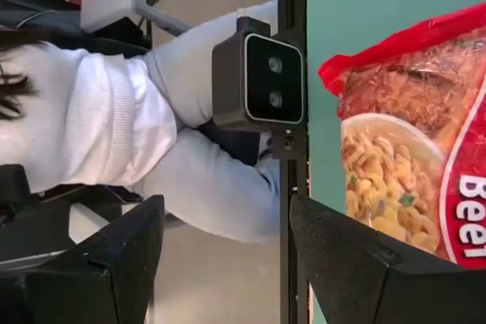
The TCP must translate sideways to align with the red beef-flavour noodle packet, by 61 mm to the right.
Measured along the approach axis, the fingertips are short of the red beef-flavour noodle packet by 9 mm.
In my own camera frame, to point at the red beef-flavour noodle packet I have to go up.
